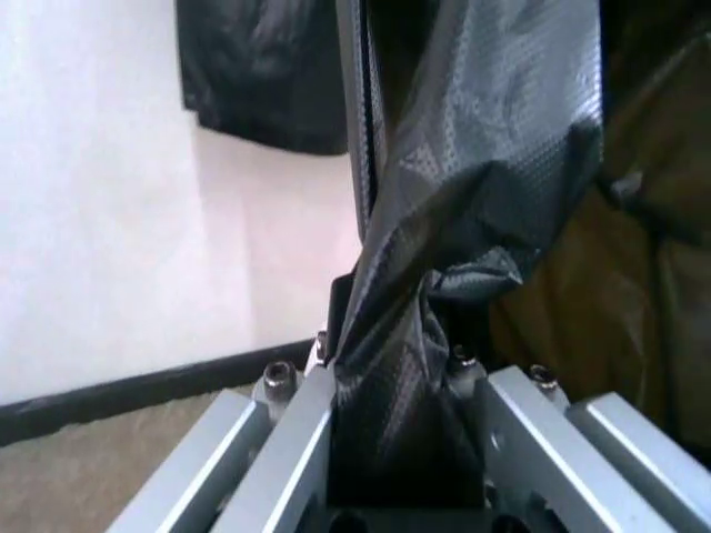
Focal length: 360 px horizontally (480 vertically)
* **distance camera to the spot at (211, 147) (metres):** 0.367
* **distance camera to the spot at (69, 371) (metres):** 0.441
* **distance camera to the spot at (97, 410) (metres):** 0.480
* **distance camera to the spot at (141, 402) (metres):** 0.505
* **distance camera to the spot at (42, 124) (metres):** 0.304
* **distance camera to the spot at (201, 208) (metres):** 0.398
* **sensor-to-spot at (118, 160) distance (metres):** 0.340
* **true distance the spot at (42, 124) to the spot at (141, 402) (metres):** 0.311
